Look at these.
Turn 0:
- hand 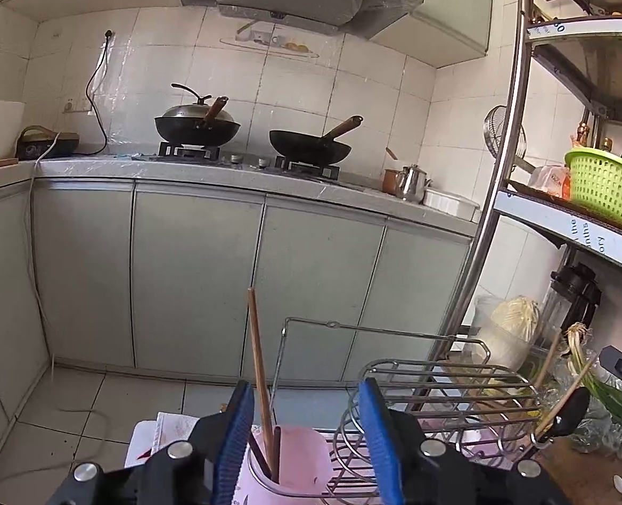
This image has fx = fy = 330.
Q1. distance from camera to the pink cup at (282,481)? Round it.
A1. 7 in.

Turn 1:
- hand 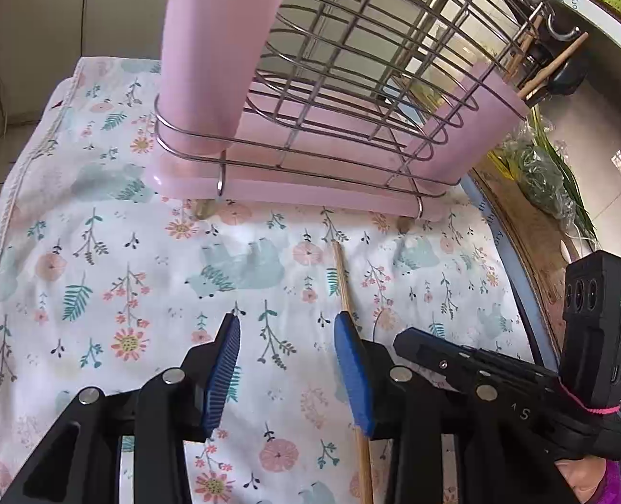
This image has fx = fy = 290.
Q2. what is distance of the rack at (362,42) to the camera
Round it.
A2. 35 in.

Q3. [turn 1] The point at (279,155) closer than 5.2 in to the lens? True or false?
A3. False.

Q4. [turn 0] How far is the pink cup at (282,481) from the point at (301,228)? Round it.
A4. 34 in.

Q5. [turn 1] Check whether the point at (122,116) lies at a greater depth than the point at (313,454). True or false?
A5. True.

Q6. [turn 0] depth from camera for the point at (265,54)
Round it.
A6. 52 in.

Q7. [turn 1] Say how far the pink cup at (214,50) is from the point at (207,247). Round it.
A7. 5 in.

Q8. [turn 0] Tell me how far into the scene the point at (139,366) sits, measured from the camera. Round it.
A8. 40 in.

